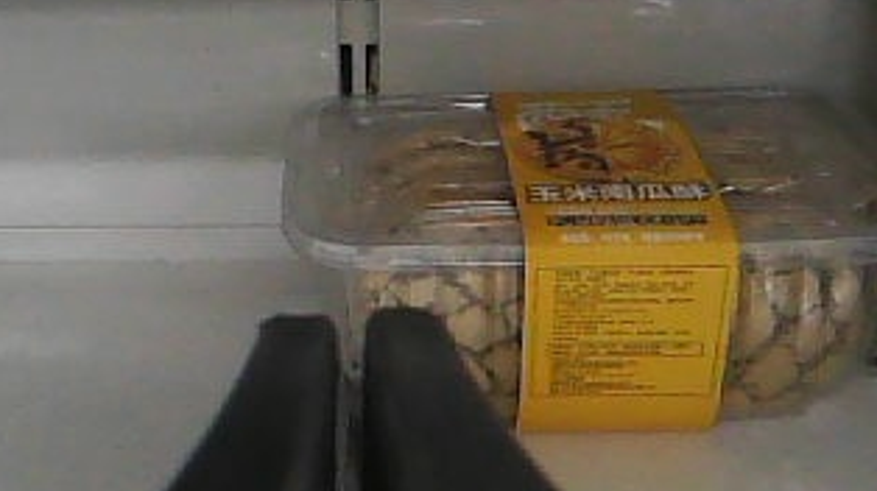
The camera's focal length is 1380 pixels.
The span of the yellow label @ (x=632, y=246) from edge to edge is 2.8 in.
